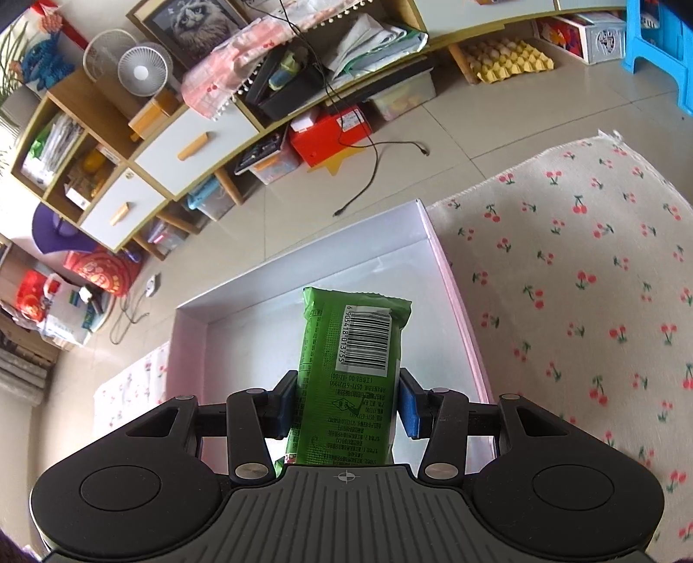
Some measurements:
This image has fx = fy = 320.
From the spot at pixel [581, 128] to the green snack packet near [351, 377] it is 871 mm.
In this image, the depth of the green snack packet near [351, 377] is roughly 114 mm.
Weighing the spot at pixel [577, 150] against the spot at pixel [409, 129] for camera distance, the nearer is the spot at pixel [577, 150].
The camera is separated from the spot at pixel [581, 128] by 571 mm.
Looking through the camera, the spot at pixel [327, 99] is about 758 mm away.
